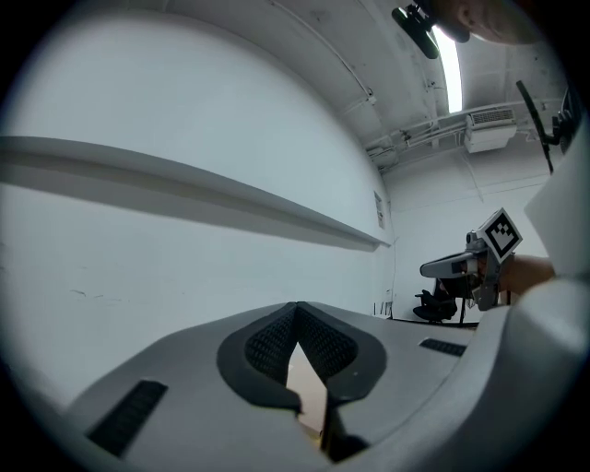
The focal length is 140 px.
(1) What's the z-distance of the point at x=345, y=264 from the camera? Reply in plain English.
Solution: The distance from the camera to the point at x=345, y=264 comes out to 1.29 metres.
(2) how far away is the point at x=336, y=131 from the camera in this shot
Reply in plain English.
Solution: Looking through the camera, the point at x=336, y=131 is about 1.29 metres away.
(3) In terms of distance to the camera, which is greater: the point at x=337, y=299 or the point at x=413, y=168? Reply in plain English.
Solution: Between the point at x=337, y=299 and the point at x=413, y=168, the more distant from the lens is the point at x=413, y=168.
